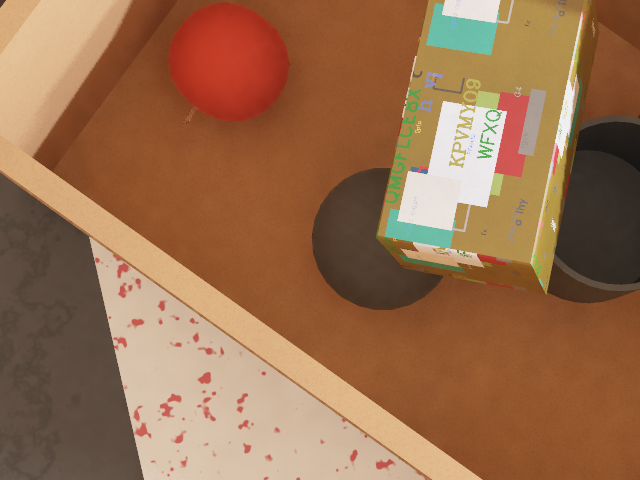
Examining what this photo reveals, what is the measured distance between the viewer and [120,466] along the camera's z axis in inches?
34.96

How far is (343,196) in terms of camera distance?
83.8 cm

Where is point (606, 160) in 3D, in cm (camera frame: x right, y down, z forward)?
(15.0, -4.2, 89.4)

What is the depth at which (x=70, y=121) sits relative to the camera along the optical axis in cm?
86.3

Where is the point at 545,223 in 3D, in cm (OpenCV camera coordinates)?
(9.7, -0.7, 73.5)

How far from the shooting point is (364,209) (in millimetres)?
827

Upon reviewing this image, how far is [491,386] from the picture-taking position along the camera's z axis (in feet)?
2.910

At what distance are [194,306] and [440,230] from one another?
0.385 ft

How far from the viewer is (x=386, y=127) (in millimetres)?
900

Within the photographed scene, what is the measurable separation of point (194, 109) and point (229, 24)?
50 mm

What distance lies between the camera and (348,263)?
0.830 m

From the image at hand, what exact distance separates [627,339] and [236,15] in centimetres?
26.2

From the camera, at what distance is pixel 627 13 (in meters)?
0.863

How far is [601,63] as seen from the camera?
904 millimetres

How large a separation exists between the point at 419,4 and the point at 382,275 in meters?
0.164

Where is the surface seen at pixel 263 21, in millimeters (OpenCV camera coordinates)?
(-28, -110, 858)

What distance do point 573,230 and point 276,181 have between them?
0.515 ft

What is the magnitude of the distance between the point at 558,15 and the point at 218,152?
23.2 centimetres
